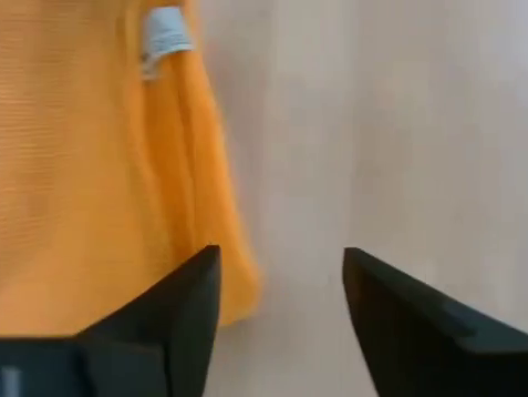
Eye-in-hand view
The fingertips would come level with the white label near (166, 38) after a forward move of fifty millimetres.
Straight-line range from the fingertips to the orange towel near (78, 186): eighty-four millimetres.
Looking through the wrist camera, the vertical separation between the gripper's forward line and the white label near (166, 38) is sixty-five millimetres up.
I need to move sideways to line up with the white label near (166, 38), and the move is forty-two millimetres left.
